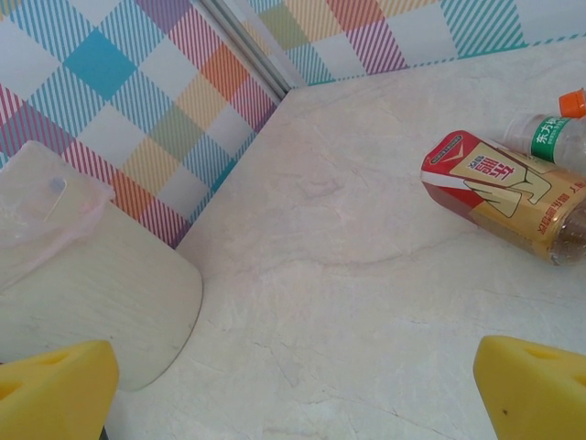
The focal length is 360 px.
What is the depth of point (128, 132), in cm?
68.2
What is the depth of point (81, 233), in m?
0.406
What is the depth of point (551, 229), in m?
0.248
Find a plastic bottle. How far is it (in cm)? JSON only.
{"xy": [527, 201], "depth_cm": 26.2}
